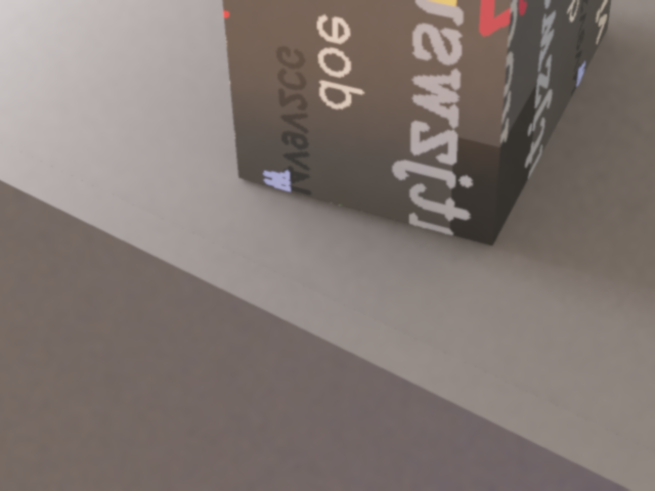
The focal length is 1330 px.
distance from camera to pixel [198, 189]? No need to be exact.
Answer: ~317 mm
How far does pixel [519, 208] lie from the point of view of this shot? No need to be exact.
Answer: ~309 mm
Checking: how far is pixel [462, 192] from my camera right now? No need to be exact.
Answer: ~292 mm
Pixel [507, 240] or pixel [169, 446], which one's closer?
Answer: pixel [507, 240]
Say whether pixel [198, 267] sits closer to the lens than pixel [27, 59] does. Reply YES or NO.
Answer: YES
